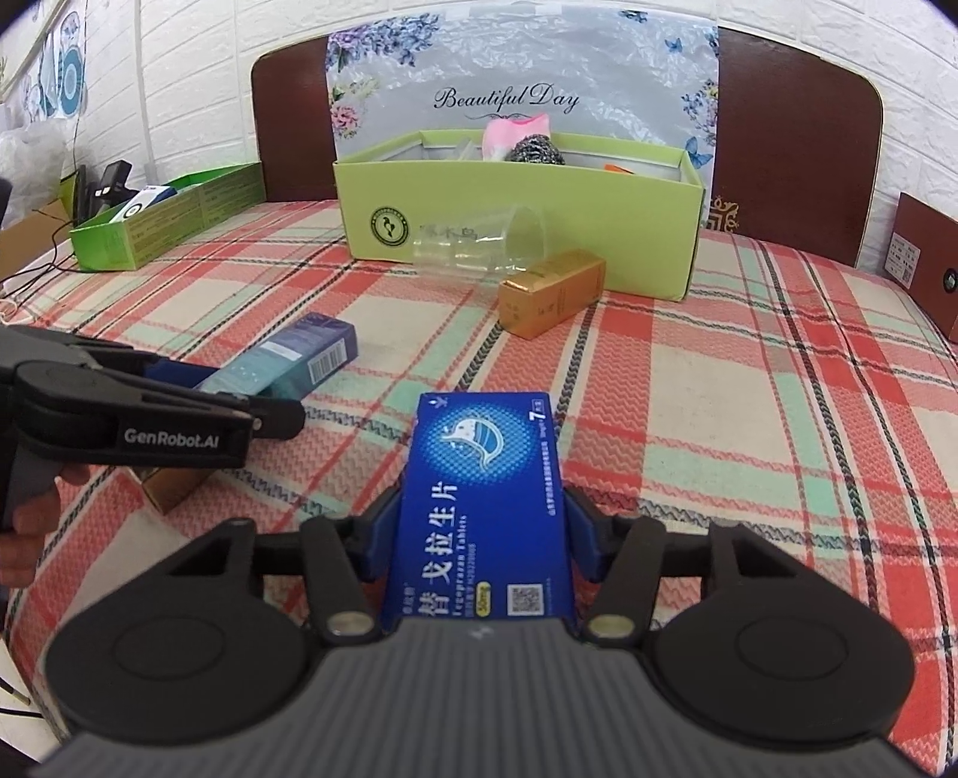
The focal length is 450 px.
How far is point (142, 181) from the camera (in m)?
0.707
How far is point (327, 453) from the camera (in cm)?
18.8
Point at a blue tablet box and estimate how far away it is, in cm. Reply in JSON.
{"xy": [480, 547], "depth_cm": 11.8}
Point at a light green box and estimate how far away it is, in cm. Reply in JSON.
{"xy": [164, 228], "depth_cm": 45.0}
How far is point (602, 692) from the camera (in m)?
0.043
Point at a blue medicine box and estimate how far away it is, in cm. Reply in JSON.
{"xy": [297, 358], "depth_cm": 21.3}
